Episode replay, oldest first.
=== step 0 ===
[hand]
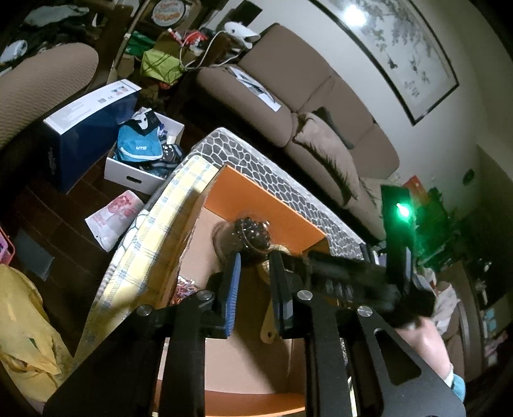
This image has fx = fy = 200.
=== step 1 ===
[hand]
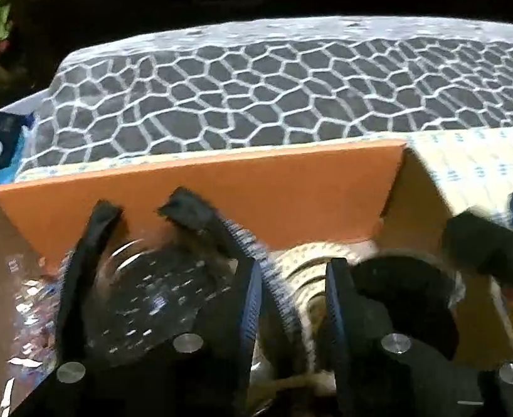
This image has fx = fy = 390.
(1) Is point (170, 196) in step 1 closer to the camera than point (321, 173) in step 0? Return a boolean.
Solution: true
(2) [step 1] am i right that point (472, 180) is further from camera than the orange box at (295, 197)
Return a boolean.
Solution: true
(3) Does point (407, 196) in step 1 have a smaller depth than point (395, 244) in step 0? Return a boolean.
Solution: false
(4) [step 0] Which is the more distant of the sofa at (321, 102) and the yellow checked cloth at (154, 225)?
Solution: the sofa
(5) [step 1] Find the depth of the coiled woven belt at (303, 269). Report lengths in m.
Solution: about 0.232 meters
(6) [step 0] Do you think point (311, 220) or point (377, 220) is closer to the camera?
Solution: point (311, 220)
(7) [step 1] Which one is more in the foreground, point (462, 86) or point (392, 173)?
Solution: point (392, 173)
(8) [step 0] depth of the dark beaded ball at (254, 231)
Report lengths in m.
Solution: about 0.281 meters
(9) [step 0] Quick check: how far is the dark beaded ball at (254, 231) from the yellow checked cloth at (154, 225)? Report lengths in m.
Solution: about 0.141 meters
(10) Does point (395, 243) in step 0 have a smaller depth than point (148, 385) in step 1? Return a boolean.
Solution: false
